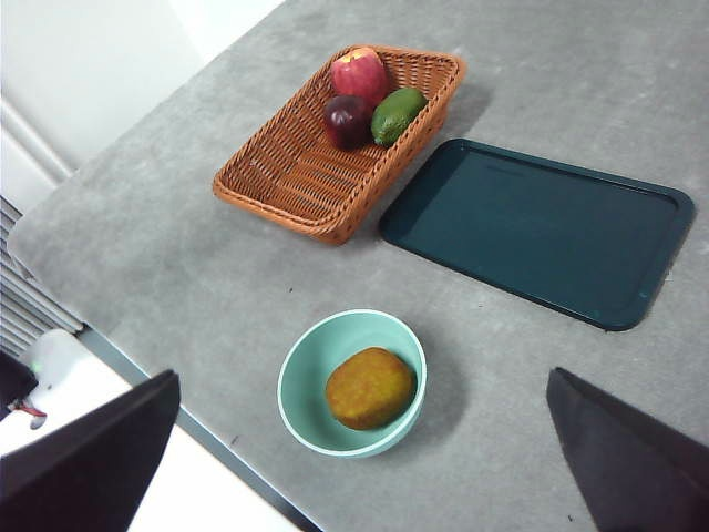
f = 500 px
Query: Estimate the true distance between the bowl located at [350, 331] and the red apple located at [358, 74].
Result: It's about 33.3 centimetres.
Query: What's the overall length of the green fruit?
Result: Maybe 7.3 centimetres.
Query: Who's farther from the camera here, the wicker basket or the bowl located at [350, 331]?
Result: The wicker basket, it's more distant.
